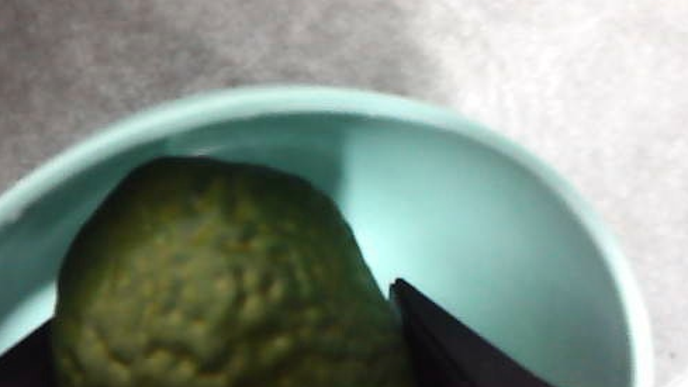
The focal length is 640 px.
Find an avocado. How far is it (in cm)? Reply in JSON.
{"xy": [230, 348], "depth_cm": 7.4}
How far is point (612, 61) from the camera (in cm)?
15.2
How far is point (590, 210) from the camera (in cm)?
16.2
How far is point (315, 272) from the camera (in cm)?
8.2
